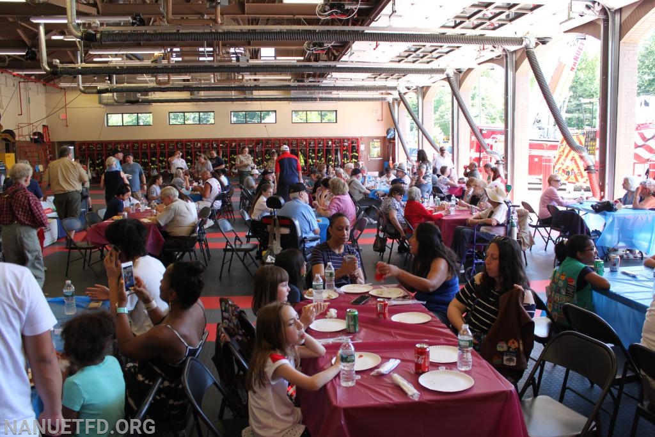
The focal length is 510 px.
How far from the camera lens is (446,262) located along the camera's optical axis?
13.3ft

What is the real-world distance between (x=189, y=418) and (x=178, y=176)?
10.7 meters

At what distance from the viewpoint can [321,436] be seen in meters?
2.28

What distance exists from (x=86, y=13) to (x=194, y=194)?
13.5 ft

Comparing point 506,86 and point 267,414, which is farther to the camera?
point 506,86

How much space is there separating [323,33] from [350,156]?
1624 cm

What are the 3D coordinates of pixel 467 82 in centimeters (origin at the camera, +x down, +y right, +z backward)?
(-425, 438, -1596)

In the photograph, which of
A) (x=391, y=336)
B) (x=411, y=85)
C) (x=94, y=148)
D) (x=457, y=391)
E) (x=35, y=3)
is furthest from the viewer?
(x=94, y=148)

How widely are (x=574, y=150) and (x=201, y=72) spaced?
8.72 meters

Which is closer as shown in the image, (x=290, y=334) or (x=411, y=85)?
(x=290, y=334)

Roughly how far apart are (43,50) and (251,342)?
10.3 metres

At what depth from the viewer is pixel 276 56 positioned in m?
14.6

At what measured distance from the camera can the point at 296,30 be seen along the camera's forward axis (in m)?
9.16

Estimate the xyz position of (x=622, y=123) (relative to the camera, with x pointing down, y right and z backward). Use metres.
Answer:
(-1.74, 5.41, -9.38)

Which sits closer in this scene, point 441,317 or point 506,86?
point 441,317

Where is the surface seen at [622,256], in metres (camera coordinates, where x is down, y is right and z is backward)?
(0.58, 4.55, -7.89)

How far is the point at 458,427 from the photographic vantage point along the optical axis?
7.57ft

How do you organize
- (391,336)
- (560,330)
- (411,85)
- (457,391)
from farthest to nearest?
(411,85) > (560,330) > (391,336) > (457,391)

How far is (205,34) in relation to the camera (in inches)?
367

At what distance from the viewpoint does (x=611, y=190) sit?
383 inches

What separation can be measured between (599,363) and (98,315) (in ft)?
8.44

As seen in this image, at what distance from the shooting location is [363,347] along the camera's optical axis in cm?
292

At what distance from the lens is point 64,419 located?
225 centimetres
